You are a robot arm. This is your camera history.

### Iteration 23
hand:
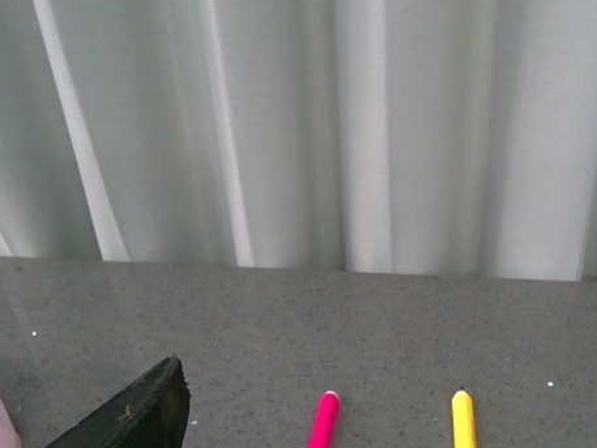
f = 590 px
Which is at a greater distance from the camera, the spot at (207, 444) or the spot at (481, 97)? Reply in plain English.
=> The spot at (481, 97) is more distant.
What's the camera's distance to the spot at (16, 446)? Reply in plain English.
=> Roughly 453 mm from the viewpoint.

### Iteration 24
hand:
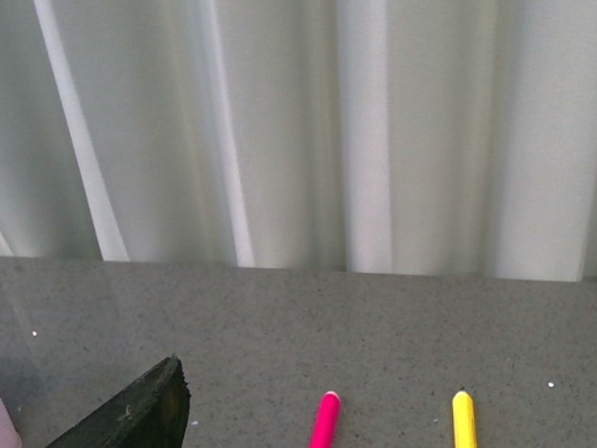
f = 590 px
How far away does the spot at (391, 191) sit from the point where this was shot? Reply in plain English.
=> Around 590 mm.

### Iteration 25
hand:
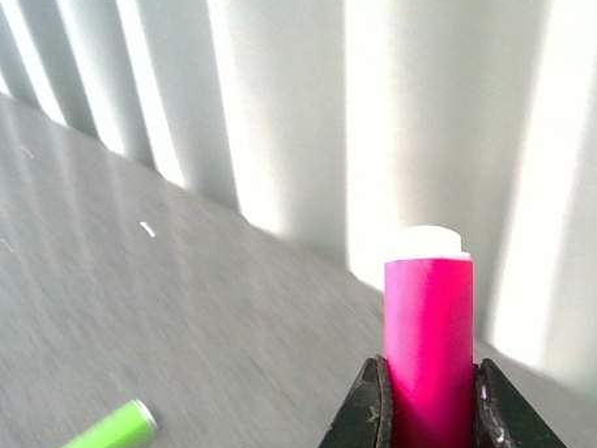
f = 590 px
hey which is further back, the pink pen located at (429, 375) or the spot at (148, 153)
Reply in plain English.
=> The spot at (148, 153), it's more distant.
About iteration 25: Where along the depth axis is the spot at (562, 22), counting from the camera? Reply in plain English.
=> The depth is 287 mm.
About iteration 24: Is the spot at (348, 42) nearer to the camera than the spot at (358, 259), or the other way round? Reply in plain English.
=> The spot at (348, 42) is closest.
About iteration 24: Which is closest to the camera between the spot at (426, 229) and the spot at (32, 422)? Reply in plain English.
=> Closer: the spot at (32, 422)
